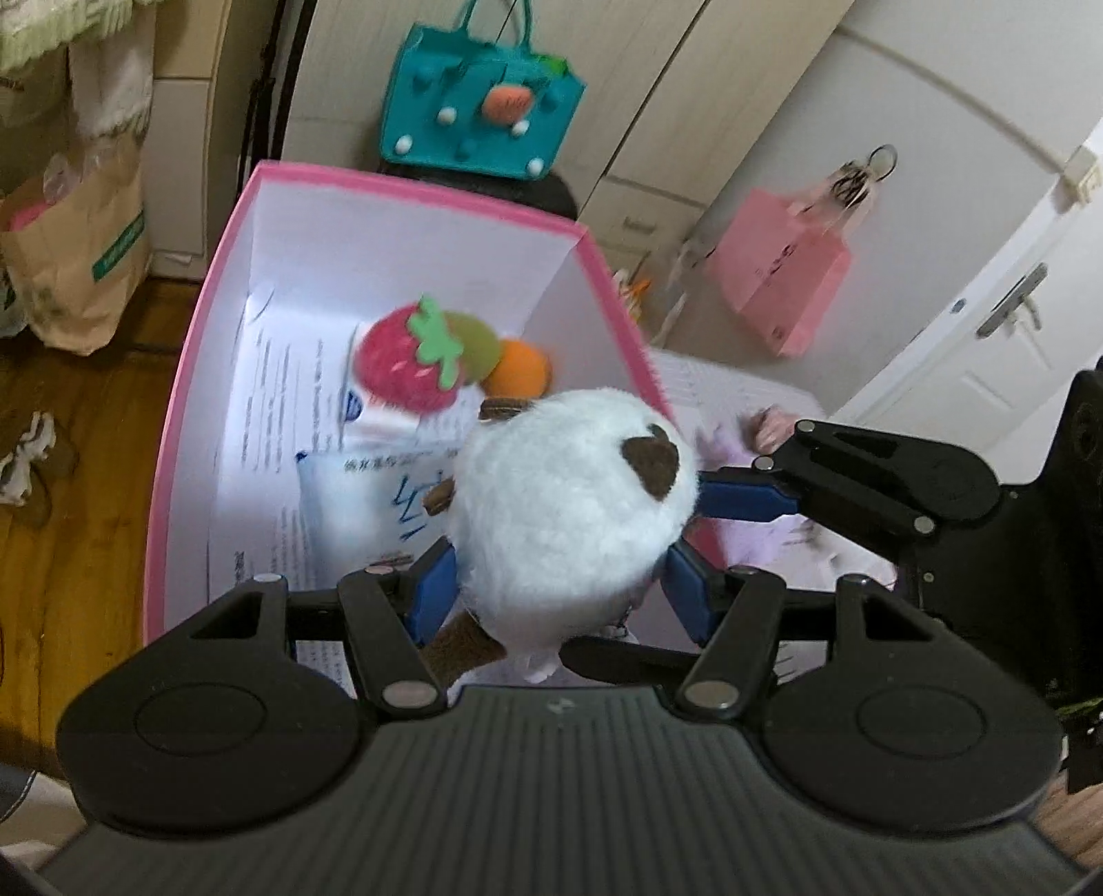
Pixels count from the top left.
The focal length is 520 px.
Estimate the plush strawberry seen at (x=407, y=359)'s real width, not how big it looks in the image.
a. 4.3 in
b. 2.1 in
b. 2.1 in
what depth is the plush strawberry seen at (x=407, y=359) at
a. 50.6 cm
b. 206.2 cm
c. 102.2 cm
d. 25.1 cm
d. 25.1 cm
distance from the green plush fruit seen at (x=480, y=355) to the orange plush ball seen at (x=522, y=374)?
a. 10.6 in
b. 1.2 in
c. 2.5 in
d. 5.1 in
b. 1.2 in
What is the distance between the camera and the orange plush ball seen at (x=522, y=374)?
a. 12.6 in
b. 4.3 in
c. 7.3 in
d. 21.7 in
a. 12.6 in
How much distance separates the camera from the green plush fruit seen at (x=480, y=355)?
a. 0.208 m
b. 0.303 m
b. 0.303 m
